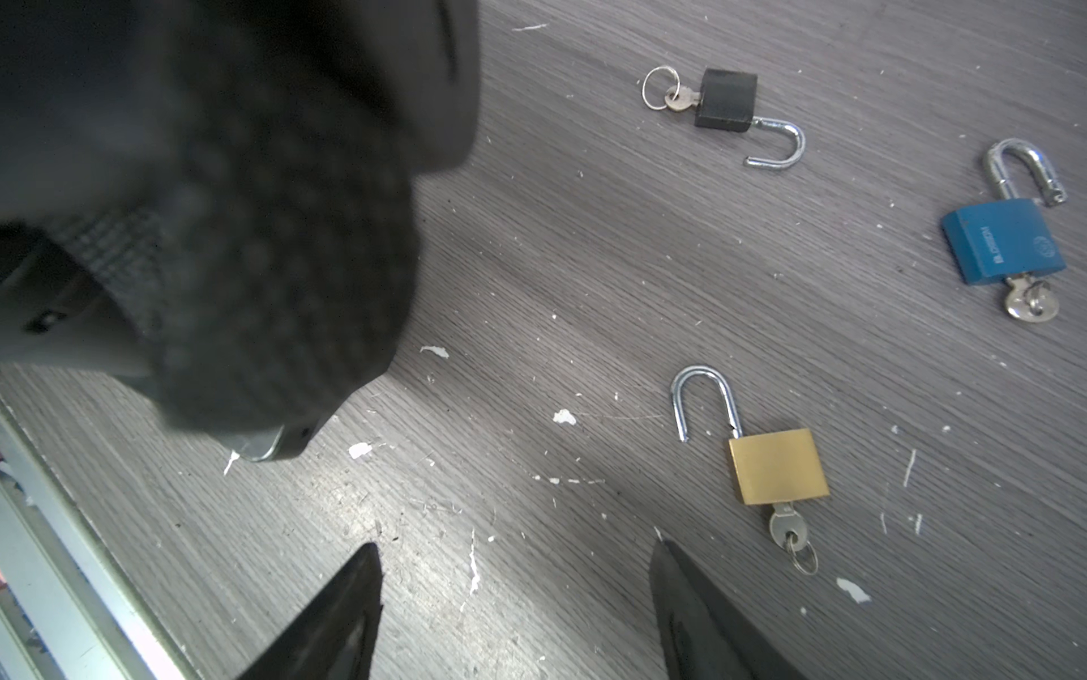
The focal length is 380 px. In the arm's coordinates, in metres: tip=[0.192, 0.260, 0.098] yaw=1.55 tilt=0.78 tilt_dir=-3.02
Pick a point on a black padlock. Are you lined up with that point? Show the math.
Black padlock: pixel (725, 99)
Spot straight below the gripper: (542, 518)
Gap right in the image ≈ 0.112 m
Gap up in the image ≈ 0.207 m
Image right, in the arm's axes = (cos(yaw), sin(yaw)) = (cos(1.55), sin(1.55)) = (0.021, 1.000)
Image up, in the arm's axes = (-sin(yaw), cos(yaw)) = (-1.000, 0.021)
Move = gap right × image right + gap up × image up = 0.112 × (0.021, 1.000) + 0.207 × (-1.000, 0.021) = (-0.205, 0.116) m
Goal = tip + move = (0.192, 0.260) + (-0.205, 0.116) = (-0.013, 0.376) m
Distance to move = √((-0.205)² + 0.116²) = 0.236 m
Lined up (within 0.02 m)? 0.236 ≥ 0.02, so no
